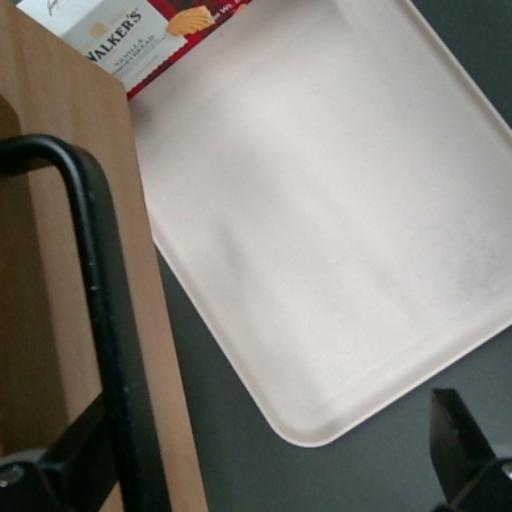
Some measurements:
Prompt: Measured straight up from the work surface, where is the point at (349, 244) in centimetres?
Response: 0.0

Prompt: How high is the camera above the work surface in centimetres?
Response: 38.9

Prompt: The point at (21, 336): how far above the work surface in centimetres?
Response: 26.1

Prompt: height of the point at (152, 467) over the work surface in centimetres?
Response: 27.1

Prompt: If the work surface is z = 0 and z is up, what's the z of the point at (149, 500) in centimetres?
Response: 27.5

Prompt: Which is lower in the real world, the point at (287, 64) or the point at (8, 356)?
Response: point at (287, 64)

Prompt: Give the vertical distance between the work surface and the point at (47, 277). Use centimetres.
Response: 24.3

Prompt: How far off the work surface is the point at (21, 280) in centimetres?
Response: 25.7

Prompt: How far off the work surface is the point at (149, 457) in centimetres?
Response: 27.1

